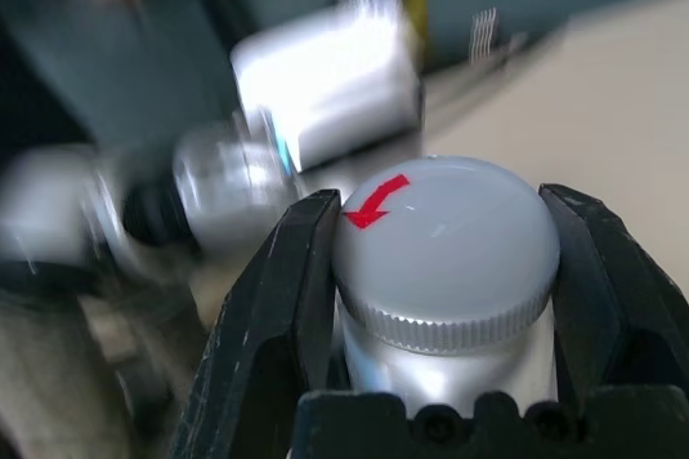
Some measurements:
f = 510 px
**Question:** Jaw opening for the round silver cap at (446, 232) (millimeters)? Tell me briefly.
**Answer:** Side to side, the width of the round silver cap at (446, 232) is about 47 millimeters.

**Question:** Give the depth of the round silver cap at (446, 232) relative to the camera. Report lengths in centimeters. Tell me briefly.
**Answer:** The range from the camera to the round silver cap at (446, 232) is 10.7 centimeters.

